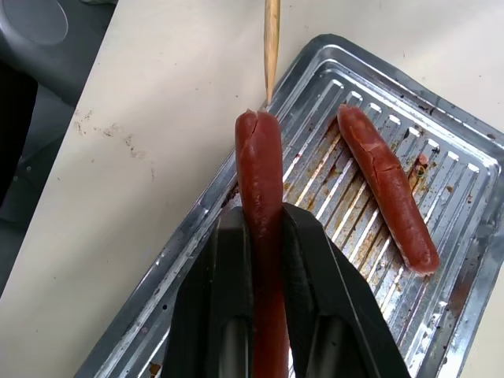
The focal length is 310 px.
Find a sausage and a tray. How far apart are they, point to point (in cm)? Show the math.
Sausage: pixel (379, 163), depth ≈ 15.8 cm
Tray: pixel (433, 313), depth ≈ 15.5 cm
Offset across the image ≈ 8.0 cm
Depth offset = 15.8 − 15.5 = 0.3 cm
Total distance = √(offset across the image² + depth offset²) = √(8.0² + 0.3²) = 8.0 cm
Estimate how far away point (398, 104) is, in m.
0.18
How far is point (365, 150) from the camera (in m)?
0.16
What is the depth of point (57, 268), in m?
0.14
